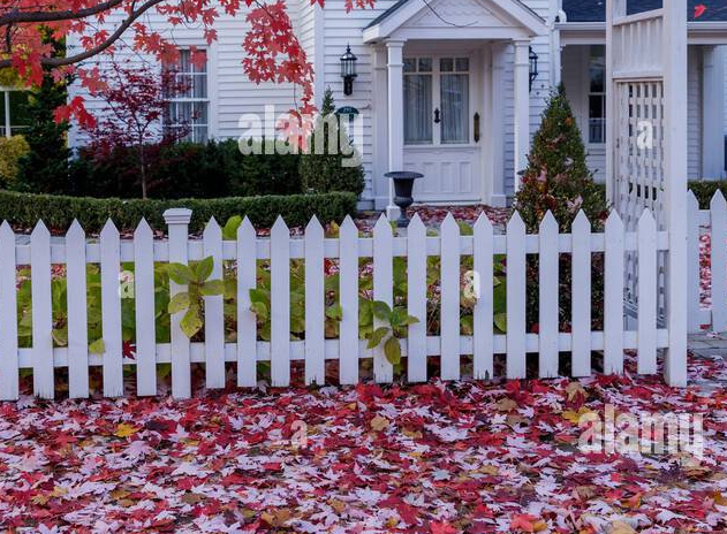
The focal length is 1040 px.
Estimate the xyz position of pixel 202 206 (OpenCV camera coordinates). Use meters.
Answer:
(-2.02, -0.76, 12.89)

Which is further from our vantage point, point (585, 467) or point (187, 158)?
point (187, 158)

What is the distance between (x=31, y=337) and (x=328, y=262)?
10.3 ft

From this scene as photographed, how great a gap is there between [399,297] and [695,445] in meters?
1.86

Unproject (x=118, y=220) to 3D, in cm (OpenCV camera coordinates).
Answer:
(-301, -57, 1259)

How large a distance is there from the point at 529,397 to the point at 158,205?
25.9 feet

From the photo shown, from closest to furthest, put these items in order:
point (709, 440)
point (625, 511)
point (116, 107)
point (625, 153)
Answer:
point (625, 511) → point (709, 440) → point (625, 153) → point (116, 107)

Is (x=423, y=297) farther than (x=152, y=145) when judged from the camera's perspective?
No

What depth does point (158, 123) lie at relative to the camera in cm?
1567

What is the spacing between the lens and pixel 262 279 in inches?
242

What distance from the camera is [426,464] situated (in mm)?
4868

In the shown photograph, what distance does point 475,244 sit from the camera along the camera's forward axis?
6.10m

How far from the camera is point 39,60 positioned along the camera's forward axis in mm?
6789

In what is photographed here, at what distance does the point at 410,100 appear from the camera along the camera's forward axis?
648 inches

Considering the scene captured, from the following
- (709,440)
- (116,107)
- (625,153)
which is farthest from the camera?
(116,107)

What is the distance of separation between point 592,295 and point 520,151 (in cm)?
901

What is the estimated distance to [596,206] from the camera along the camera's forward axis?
256 inches

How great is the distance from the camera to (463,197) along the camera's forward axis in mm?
16620

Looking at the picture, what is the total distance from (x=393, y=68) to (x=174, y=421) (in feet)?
33.7

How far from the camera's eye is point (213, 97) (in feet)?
54.4

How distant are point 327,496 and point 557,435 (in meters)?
1.42

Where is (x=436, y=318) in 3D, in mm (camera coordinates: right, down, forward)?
(430, 301, 6332)
